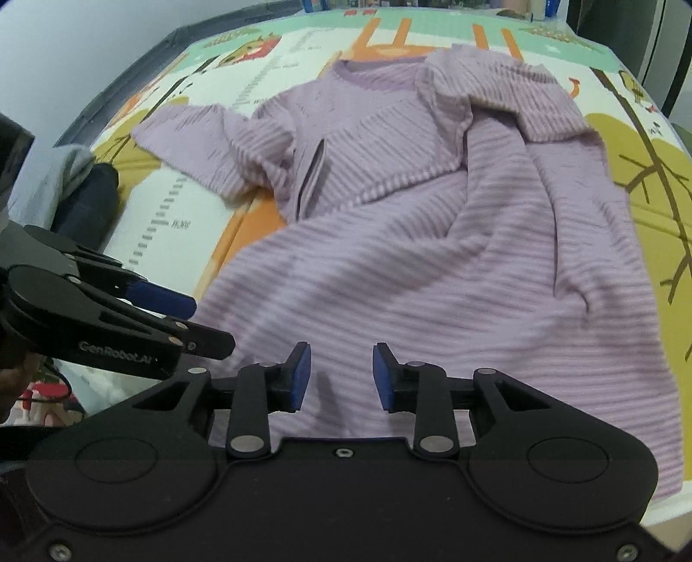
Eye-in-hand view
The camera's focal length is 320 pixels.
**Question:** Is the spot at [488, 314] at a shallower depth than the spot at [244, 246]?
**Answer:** yes

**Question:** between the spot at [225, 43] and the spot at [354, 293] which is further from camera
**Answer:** It's the spot at [225, 43].

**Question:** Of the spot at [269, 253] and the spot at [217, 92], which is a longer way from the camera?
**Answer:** My answer is the spot at [217, 92].

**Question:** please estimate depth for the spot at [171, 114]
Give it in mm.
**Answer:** Approximately 445mm.

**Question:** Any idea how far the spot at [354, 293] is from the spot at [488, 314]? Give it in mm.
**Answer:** I'd say 99mm.

